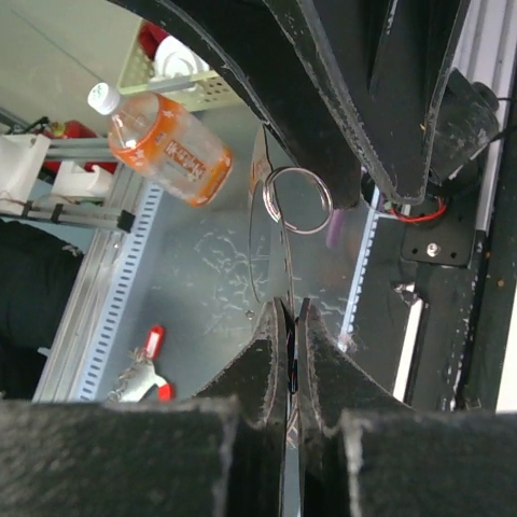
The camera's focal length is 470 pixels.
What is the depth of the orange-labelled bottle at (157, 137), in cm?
57.3
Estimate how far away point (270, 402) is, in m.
0.074
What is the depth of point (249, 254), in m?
0.591
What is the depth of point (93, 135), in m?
1.638
